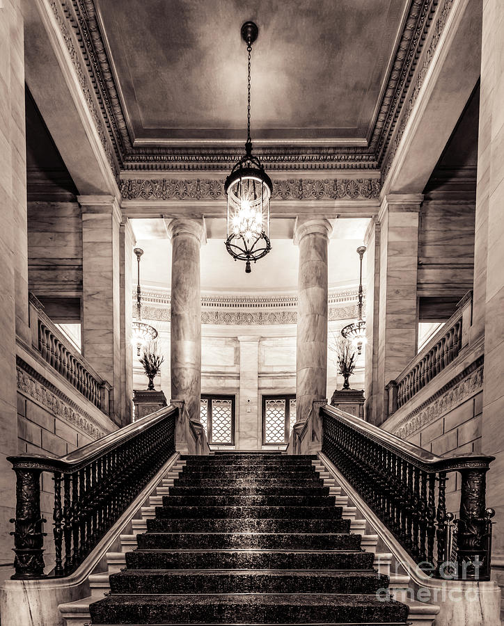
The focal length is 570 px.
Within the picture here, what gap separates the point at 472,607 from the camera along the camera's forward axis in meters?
3.25

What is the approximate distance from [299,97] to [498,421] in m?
6.38

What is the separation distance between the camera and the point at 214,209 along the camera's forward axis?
1028cm

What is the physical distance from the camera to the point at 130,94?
29.0 ft

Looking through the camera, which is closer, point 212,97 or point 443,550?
point 443,550

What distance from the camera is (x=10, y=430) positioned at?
14.6 ft

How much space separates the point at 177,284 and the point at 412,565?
7.02m

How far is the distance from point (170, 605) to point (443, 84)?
6.70m

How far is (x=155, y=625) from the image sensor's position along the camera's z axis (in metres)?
3.39

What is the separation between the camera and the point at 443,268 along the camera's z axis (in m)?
9.73

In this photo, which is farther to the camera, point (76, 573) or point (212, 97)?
point (212, 97)

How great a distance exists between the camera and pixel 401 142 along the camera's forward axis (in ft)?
28.9

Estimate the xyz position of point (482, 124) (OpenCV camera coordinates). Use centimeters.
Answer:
(215, -177, 533)

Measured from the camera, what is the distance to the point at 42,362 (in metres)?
5.70

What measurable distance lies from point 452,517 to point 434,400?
121 inches

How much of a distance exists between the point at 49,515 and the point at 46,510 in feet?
0.35

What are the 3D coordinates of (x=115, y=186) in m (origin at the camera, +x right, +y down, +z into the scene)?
(-2.37, -2.21, 9.93)

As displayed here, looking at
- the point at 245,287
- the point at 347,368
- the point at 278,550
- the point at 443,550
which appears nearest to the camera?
the point at 443,550

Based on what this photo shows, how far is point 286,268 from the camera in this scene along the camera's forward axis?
15000 millimetres

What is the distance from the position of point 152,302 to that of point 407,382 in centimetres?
939

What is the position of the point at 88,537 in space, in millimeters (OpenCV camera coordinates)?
(-1164, 1601, 4062)

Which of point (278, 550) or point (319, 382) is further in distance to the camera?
point (319, 382)

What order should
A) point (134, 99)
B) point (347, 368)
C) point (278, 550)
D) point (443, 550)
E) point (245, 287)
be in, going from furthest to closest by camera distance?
1. point (245, 287)
2. point (347, 368)
3. point (134, 99)
4. point (278, 550)
5. point (443, 550)
